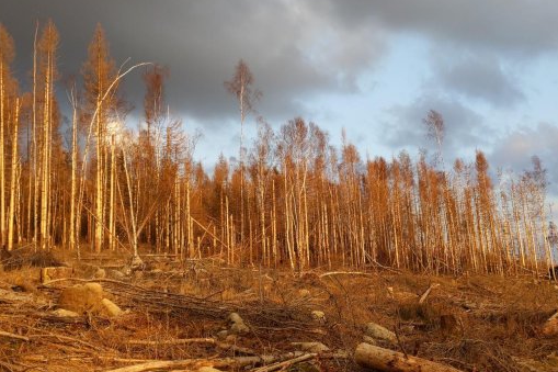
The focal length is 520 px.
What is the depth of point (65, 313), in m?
7.344
